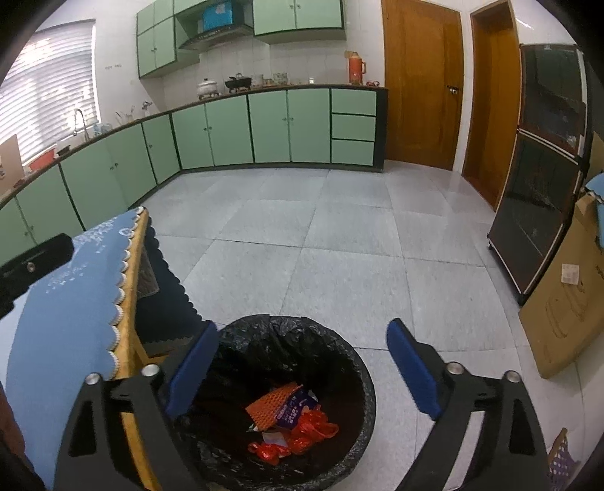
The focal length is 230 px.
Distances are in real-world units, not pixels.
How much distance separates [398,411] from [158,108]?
3.546m

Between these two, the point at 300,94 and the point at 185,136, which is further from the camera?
the point at 185,136

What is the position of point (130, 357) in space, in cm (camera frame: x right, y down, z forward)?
(-18.7, 10.9, 18.2)

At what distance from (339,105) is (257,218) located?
3.887 feet

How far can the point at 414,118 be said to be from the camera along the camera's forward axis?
75.45 inches

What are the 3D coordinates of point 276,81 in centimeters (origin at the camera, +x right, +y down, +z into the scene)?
(-23.1, -157.4, 161.7)

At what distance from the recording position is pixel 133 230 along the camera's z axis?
1.200 feet

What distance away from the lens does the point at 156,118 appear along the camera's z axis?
165.7 cm

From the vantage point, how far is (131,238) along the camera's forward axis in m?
0.350

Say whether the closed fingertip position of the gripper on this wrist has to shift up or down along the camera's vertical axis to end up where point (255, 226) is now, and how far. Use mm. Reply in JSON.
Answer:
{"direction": "up", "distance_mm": 214}

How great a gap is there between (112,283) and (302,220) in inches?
44.46

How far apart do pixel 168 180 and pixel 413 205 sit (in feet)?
7.761

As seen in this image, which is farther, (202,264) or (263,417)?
(202,264)

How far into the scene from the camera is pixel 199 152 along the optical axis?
2086 mm

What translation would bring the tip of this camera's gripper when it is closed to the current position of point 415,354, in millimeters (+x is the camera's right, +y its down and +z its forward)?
(44, 2, -50)

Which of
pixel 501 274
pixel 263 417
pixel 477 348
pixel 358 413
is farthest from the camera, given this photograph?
pixel 501 274

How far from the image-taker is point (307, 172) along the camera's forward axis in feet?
6.328

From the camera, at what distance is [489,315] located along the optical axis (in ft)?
2.363

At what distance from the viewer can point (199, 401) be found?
0.341m

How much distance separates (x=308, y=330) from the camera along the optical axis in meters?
0.424

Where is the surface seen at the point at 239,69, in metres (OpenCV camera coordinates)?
(-0.706, -2.099, 1.876)

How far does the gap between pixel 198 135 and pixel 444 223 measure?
2322 mm

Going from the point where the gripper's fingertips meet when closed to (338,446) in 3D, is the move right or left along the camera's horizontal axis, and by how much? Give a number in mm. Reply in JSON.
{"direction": "right", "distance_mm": 64}

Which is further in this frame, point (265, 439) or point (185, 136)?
point (185, 136)

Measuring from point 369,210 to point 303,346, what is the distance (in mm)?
1139

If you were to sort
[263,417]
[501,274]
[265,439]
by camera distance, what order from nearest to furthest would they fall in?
[263,417] < [265,439] < [501,274]

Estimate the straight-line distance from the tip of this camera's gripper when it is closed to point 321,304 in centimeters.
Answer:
73.9
